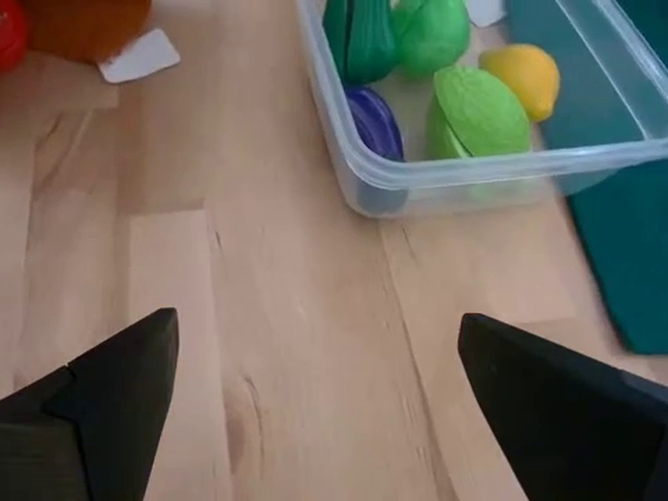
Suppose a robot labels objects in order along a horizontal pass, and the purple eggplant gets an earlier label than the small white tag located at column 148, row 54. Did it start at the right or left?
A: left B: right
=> B: right
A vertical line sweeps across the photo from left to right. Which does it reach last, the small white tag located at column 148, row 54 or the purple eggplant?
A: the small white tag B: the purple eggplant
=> B: the purple eggplant
